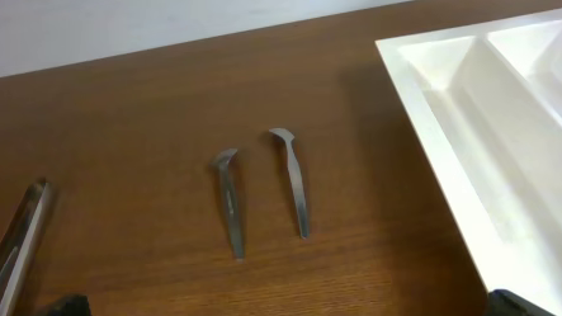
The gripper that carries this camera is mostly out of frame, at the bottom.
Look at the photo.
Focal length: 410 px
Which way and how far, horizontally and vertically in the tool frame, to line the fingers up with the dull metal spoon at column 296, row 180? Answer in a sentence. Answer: It's 0.004 m right and 0.085 m down.
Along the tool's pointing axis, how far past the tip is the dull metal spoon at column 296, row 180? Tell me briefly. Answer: 0.227 m forward.
